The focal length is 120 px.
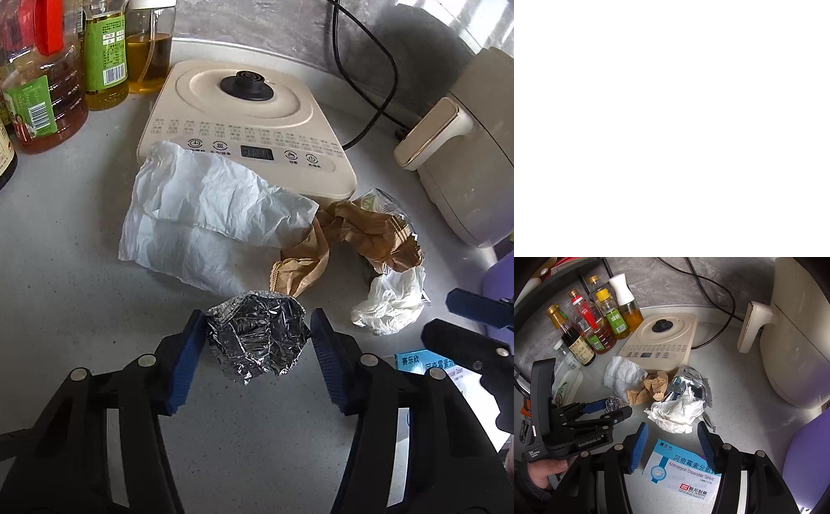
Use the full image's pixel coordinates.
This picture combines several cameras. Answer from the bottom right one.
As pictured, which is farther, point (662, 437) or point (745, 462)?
point (662, 437)

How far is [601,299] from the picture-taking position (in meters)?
0.215

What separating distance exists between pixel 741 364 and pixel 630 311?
0.331 m

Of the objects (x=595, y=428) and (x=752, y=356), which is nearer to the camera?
(x=595, y=428)

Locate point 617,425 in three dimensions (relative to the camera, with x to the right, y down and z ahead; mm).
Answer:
(-102, 61, 205)

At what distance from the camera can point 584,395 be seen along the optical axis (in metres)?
0.261

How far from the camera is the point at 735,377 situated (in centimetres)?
20.5

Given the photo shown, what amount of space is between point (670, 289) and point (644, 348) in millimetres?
204

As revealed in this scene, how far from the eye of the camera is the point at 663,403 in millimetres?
170

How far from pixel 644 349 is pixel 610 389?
118mm

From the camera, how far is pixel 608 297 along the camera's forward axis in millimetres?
220

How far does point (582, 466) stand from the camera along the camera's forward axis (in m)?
0.050

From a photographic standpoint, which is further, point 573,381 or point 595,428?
point 573,381

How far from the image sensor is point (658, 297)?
0.289 m

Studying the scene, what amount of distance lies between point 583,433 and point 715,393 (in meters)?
0.198

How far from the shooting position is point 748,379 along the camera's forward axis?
19.8 centimetres

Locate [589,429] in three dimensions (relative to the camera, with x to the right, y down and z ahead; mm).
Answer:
(-85, 38, 100)
